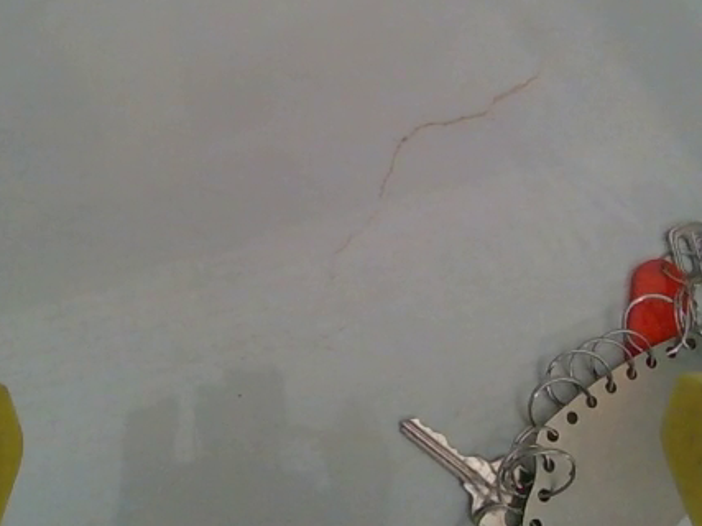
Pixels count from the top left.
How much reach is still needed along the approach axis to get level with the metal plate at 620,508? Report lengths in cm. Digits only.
8.1

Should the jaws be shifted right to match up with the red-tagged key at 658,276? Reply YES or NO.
YES

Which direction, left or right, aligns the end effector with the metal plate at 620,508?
right

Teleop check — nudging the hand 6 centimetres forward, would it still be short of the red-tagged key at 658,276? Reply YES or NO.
YES

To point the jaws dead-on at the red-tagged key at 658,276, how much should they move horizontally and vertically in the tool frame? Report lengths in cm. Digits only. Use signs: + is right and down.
[12.7, 7.5]

